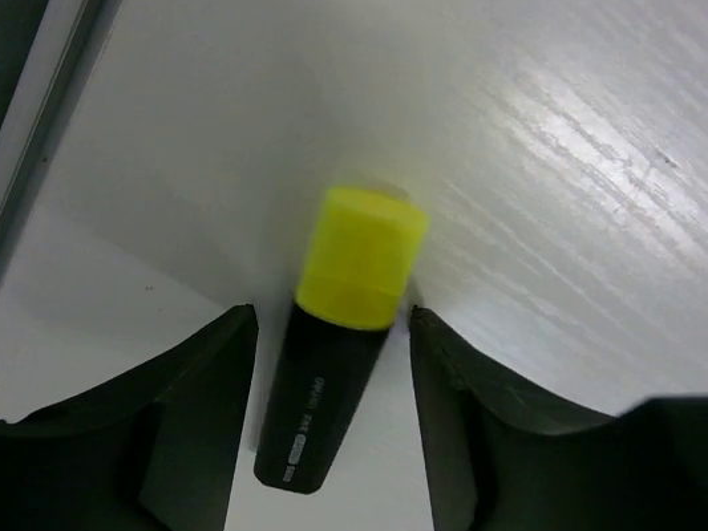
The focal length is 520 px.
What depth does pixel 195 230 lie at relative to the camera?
143mm

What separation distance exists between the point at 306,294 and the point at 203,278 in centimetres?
3.3

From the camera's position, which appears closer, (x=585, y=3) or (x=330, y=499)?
(x=585, y=3)

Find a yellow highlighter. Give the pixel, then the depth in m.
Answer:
[334, 347], 0.139 m

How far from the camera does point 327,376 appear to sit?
0.143m

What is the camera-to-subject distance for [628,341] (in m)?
0.151

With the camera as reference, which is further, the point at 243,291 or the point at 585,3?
the point at 243,291

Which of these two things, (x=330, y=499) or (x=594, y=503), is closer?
(x=594, y=503)

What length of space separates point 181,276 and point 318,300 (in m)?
0.044

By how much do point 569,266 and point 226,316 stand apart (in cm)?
9.2

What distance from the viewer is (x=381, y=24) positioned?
116 mm

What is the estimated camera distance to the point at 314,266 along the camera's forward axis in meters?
0.135

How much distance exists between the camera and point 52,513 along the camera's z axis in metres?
0.056

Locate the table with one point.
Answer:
[559, 134]

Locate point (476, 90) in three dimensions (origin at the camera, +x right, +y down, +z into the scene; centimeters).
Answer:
(2.9, -4.1, 12.2)

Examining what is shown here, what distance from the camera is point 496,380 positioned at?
0.090 m

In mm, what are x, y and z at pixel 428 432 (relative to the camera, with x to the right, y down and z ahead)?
(16, 35, 111)

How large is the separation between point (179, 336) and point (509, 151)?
109 millimetres

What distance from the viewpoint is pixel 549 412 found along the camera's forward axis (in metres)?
0.073
